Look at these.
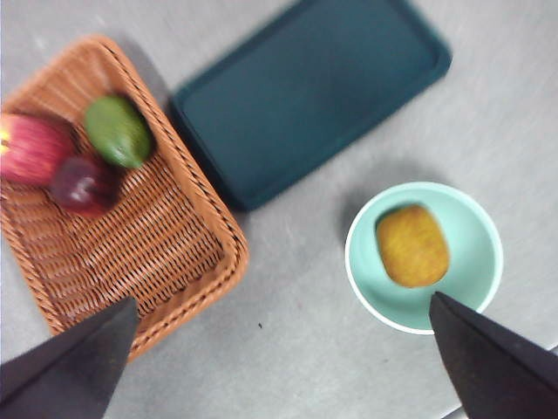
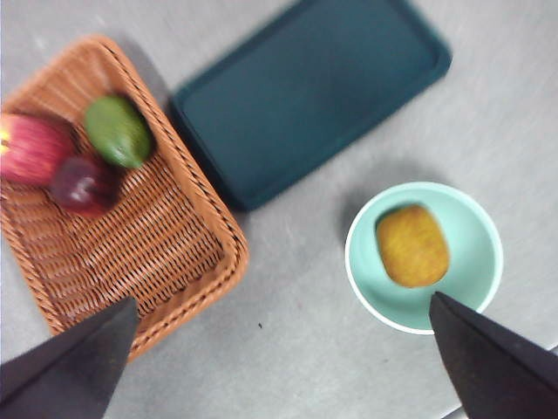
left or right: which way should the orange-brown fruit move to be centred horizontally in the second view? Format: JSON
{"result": "left"}
